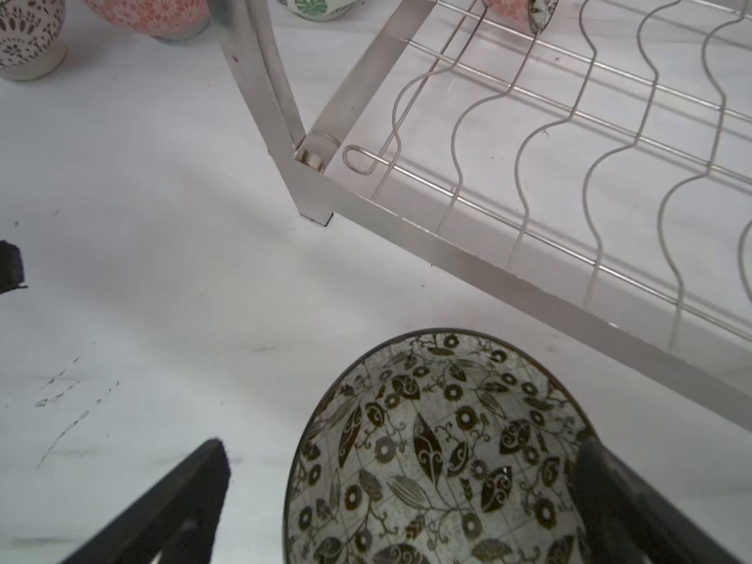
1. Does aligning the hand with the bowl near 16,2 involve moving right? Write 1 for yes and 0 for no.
0
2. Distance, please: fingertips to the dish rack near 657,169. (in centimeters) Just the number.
22.4
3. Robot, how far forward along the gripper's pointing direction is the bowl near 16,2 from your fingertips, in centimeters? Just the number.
20.5
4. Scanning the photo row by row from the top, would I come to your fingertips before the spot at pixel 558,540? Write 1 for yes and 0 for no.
1
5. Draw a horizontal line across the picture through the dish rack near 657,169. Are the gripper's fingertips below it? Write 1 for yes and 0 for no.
1
